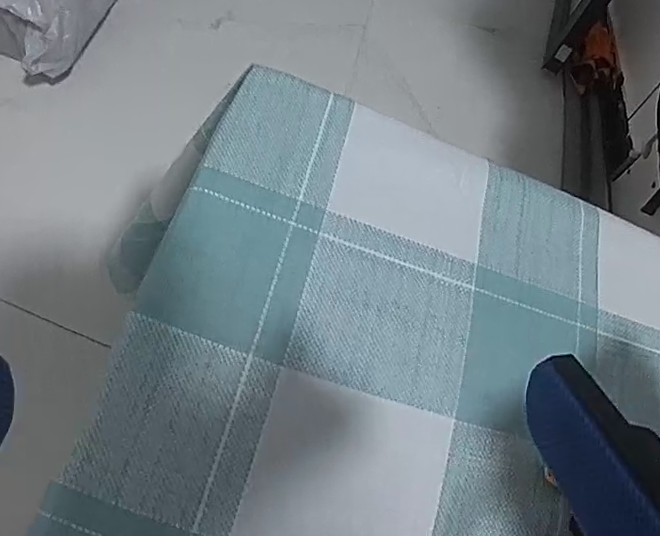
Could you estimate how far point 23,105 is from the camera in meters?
0.684

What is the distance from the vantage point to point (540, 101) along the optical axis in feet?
3.174

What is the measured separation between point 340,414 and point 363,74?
28.78 inches

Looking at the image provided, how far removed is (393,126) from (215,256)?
0.112 meters

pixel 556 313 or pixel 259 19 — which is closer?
pixel 556 313

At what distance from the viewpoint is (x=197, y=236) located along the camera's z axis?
9.35 inches

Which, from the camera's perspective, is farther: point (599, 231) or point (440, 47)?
point (440, 47)

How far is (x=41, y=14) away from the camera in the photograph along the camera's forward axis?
2.035 feet

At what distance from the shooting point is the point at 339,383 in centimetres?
22.9

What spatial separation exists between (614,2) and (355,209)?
1040mm

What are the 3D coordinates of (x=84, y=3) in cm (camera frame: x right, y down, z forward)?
(-30.5, -32.7, 67.6)

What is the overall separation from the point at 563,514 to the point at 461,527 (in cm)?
4.9

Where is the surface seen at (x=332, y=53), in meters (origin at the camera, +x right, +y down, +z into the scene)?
(0.007, -0.315, 0.874)

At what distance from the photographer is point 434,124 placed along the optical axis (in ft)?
2.846

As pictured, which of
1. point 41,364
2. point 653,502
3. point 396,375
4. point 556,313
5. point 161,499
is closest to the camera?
point 653,502

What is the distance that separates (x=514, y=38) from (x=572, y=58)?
12.8 cm

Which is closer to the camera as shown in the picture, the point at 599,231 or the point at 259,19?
the point at 599,231

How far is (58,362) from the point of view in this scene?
57.3 centimetres

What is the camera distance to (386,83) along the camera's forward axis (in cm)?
87.8

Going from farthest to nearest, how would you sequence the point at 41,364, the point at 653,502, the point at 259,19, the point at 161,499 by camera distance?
the point at 259,19, the point at 41,364, the point at 161,499, the point at 653,502

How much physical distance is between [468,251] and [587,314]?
0.224 feet

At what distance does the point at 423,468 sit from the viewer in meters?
0.225

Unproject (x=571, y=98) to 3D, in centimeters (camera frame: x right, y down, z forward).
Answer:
(41.6, -27.5, 96.4)
